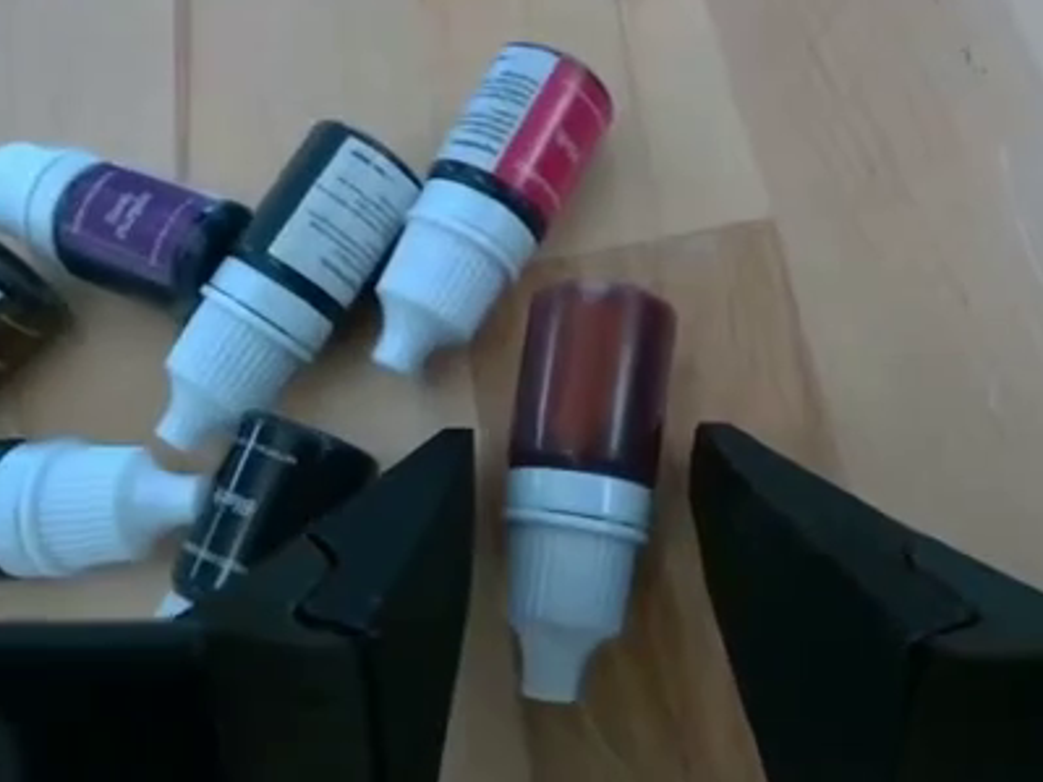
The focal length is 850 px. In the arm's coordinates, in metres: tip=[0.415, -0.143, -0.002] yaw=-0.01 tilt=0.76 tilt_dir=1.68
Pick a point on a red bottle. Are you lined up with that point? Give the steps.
Red bottle: at (586, 432)
Where the gripper would land if it went straight down: (591, 469)
Offset right in the image ≈ 0.000 m
Offset up in the image ≈ 0.002 m
Image right, in the arm's axes = (cos(yaw), sin(yaw)) = (cos(-0.01), sin(-0.01)) = (1.000, -0.010)
Image up, in the arm's axes = (-sin(yaw), cos(yaw)) = (0.010, 1.000)
Move = offset right × image right + offset up × image up = 0.000 × (1.000, -0.010) + 0.002 × (0.010, 1.000) = (0.000, 0.002) m
Target = tip + move = (0.415, -0.143) + (0.000, 0.002) = (0.415, -0.141) m
Distance to move = √(0.000² + 0.002²) = 0.002 m
Lined up (within 0.02 m)? 0.002 < 0.02, so yes
